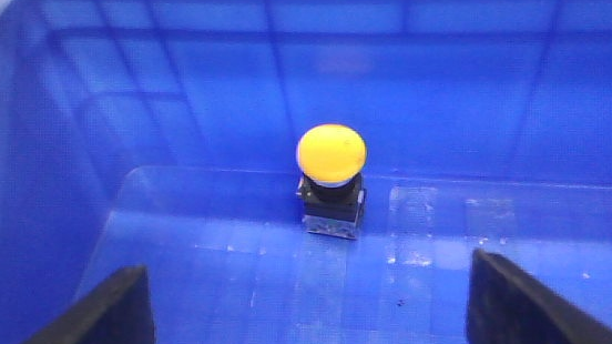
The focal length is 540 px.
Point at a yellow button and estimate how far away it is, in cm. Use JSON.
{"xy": [329, 151], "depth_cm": 30.2}
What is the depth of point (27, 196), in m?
0.302
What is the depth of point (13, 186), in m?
0.292
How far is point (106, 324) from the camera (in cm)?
9.3
